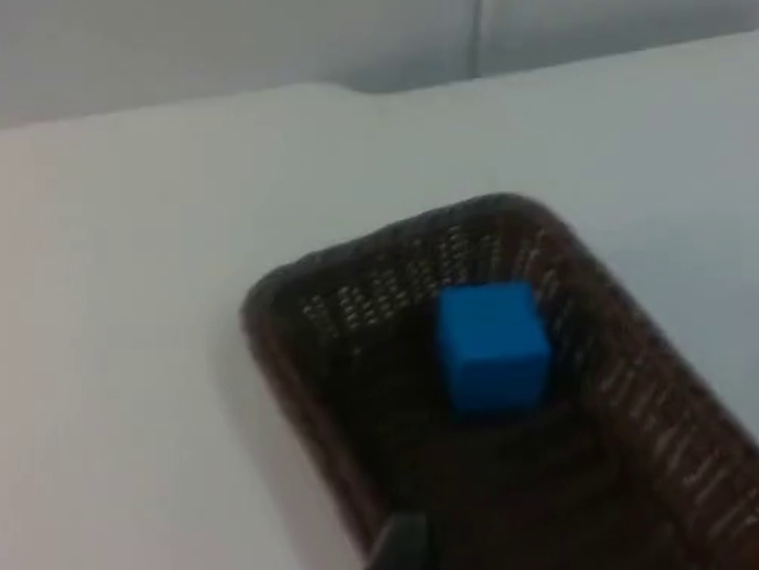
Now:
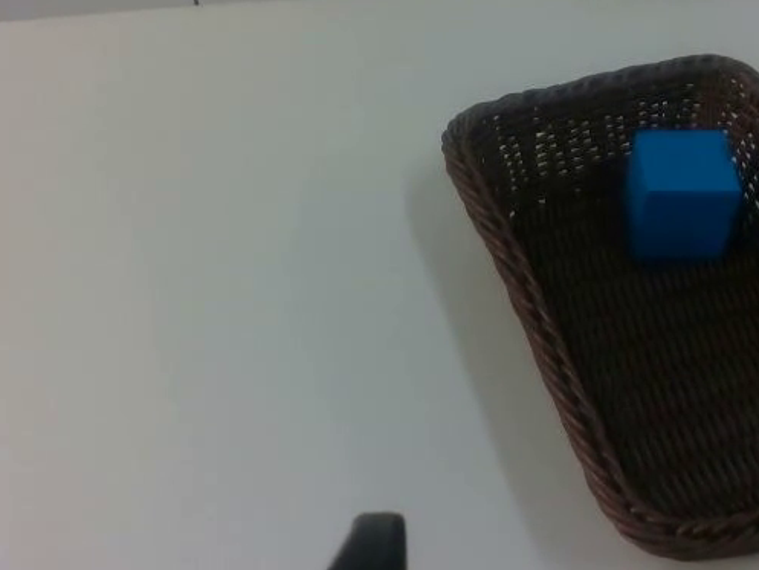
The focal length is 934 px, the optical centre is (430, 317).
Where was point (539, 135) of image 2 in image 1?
[343, 290]
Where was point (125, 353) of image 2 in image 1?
out of view
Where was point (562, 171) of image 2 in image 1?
[372, 320]
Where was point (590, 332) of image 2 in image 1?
[420, 508]
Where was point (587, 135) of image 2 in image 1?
[392, 283]
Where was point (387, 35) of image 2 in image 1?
[164, 161]
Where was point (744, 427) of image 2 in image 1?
out of view
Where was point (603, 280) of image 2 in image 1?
[427, 443]
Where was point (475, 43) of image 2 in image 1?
[262, 164]
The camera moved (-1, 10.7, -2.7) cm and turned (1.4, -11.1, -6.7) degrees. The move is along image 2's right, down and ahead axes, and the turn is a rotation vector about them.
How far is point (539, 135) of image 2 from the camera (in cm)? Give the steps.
Same point in image 1: (343, 290)
Lens distortion: small
Corrected for the turn = (343, 290) rotated by (-1.4, 11.1, 6.7) degrees = (527, 313)
Disparity in y = 313 - 135 = 178 px
Pixels from centre = 313 - 317 = -4 px
Depth = (focal length · move down - pixels from centre · move ahead) / disparity = (934 · 10.7 - (-4) · (-2.7)) / 178 = (9993.8 - 10.8) / 178 = 9983 / 178 = 56.1 cm
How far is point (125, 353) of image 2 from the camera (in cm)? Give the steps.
Same point in image 1: out of view, so can't triangulate
Estimated depth ≈ 50.9 cm
